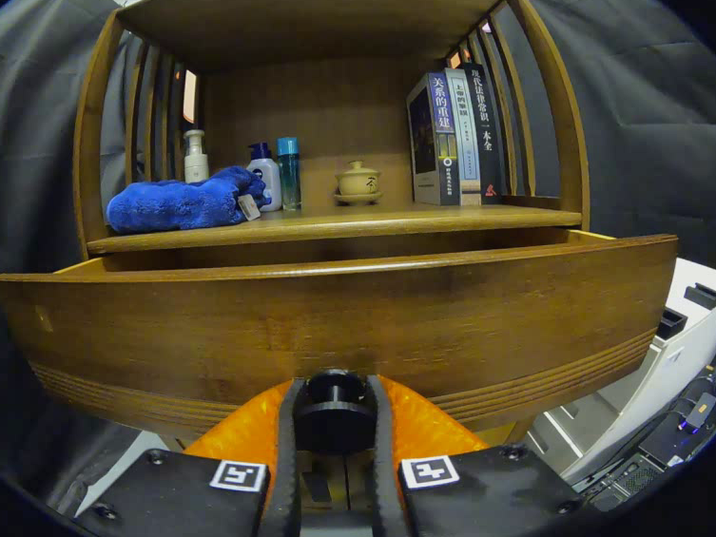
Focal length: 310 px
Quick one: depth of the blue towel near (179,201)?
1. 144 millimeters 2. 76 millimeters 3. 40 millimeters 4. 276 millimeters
4
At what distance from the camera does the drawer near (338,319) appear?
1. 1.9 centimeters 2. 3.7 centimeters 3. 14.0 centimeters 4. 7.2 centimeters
3
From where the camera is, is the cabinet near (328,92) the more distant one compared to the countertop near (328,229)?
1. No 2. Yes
2
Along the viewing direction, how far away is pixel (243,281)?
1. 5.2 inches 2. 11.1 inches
1
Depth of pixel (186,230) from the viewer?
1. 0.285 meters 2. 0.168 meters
1
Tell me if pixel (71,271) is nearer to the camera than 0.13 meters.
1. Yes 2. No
2
